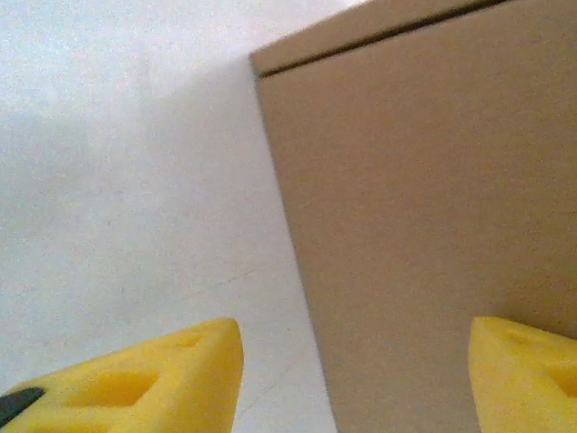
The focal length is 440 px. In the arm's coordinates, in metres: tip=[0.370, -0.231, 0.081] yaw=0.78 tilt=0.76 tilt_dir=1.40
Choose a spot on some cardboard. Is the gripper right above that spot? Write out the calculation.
Cardboard: pixel (496, 160)
Spot straight below the gripper: (231, 276)
Gap right in the image ≈ 0.017 m
Gap up in the image ≈ 0.038 m
Image right, in the arm's axes = (cos(yaw), sin(yaw)) = (cos(0.78), sin(0.78)) = (0.711, 0.703)
Image up, in the arm's axes = (-sin(yaw), cos(yaw)) = (-0.703, 0.711)
Move = gap right × image right + gap up × image up = 0.017 × (0.711, 0.703) + 0.038 × (-0.703, 0.711) = (-0.015, 0.039) m
New position = tip + move = (0.370, -0.231) + (-0.015, 0.039) = (0.355, -0.192) m
Length of the move = √((-0.015)² + 0.039²) = 0.042 m
Lined up (within 0.02 m)? 0.042 ≥ 0.02, so no
